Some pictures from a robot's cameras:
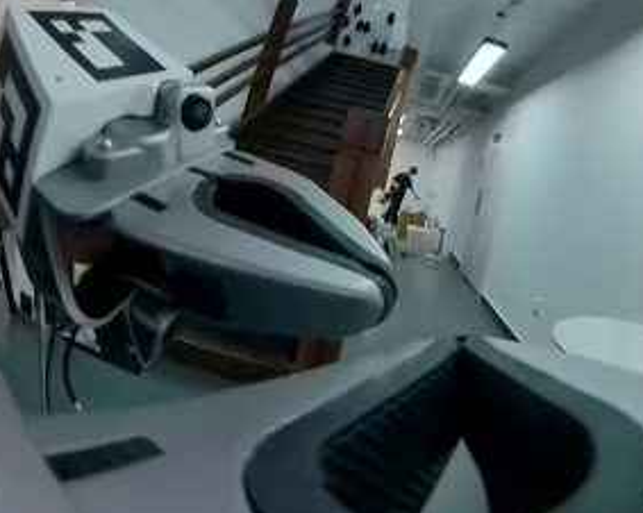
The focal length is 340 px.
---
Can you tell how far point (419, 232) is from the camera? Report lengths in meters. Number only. 5.23
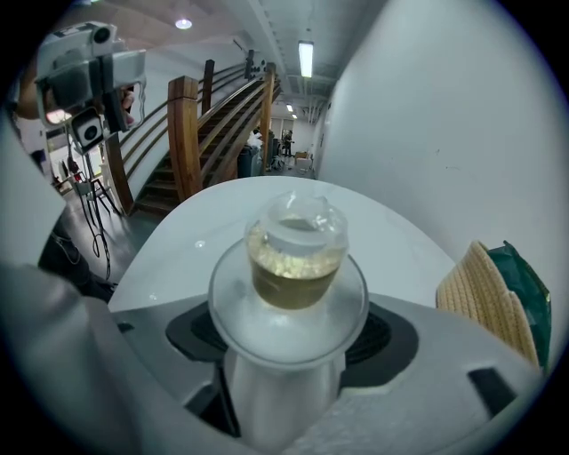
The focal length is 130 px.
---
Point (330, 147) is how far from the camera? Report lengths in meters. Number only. 2.12
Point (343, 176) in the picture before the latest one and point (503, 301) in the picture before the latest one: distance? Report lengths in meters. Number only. 2.37
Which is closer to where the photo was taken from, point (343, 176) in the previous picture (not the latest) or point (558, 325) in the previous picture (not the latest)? point (558, 325) in the previous picture (not the latest)
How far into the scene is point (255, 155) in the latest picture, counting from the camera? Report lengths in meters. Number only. 2.26
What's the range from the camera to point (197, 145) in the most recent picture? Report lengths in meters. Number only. 0.87
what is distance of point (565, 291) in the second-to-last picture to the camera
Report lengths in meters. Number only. 1.84
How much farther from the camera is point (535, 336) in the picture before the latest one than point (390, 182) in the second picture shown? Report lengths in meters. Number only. 1.65
